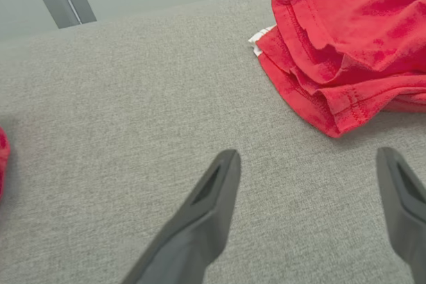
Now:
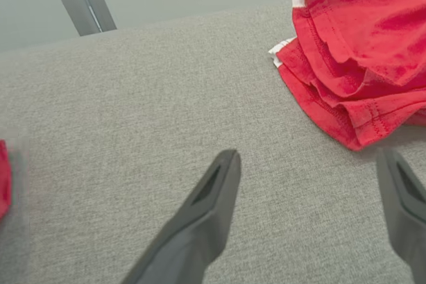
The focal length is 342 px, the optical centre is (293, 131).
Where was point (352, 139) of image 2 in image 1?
[332, 127]
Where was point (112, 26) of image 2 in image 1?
[92, 19]
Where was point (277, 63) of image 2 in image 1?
[257, 52]
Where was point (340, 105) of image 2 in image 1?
[318, 92]
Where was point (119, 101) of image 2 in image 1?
[95, 94]
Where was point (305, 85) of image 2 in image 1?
[285, 73]
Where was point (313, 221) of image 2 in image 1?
[292, 210]
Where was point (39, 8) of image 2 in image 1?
[17, 2]
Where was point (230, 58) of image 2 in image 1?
[210, 48]
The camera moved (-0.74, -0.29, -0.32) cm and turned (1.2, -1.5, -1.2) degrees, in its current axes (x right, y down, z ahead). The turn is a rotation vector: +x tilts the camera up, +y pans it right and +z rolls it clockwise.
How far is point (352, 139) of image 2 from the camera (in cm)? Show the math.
In image 1: (332, 127)
Lens distortion: small
Corrected for the turn = (332, 127) rotated by (-1.2, 1.5, 1.2) degrees = (341, 135)
Parallax in x = 341 - 352 = -11 px
Pixels from centre = 341 - 293 = 48 px
Depth = (focal length * move right - pixels from centre * move ahead) / parallax = (342 * (-0.74) - 48 * (-0.32)) / (-11) = (-253.08 - (-15.36)) / (-11) = -237.72 / (-11) = 21.6 cm
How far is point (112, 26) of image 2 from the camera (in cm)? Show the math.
In image 1: (92, 19)
Lens distortion: small
Corrected for the turn = (92, 19) rotated by (-1.2, 1.5, 1.2) degrees = (107, 24)
Parallax in x = 107 - 112 = -5 px, too small to triangulate
Estimated depth ~ 68.9 cm
